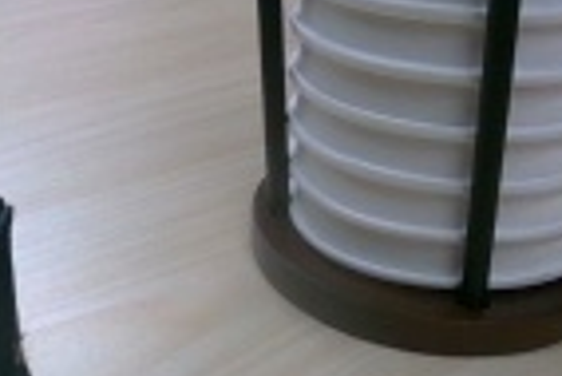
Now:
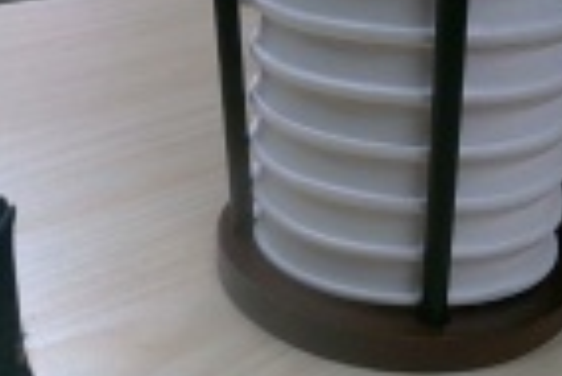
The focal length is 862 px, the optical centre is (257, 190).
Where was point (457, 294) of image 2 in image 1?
[497, 278]
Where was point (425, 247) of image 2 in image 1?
[467, 230]
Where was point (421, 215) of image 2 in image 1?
[464, 197]
